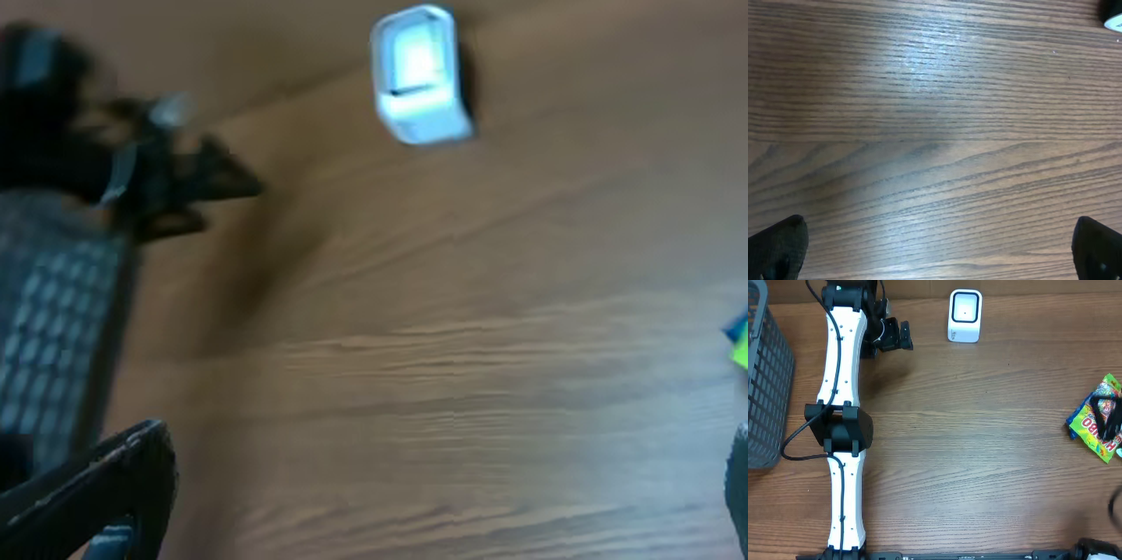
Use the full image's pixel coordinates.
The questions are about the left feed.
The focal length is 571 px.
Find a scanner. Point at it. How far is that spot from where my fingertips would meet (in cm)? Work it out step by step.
Where the fingertips would meet: pixel (447, 450), depth: about 9.5 cm
Scanner: pixel (417, 72), depth: about 60.6 cm
Forward = object depth - fingertip depth = 60.6 - 9.5 = 51.1 cm
Right of the fingertips: about -3.3 cm
Down from the fingertips: about -21.6 cm
Distance = sqrt(forward^2 + right^2 + down^2) = sqrt(51.1^2 + (-3.3)^2 + (-21.6)^2) = 55.6 cm
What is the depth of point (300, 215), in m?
0.707
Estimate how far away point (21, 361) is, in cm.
64.4
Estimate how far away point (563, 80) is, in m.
0.604
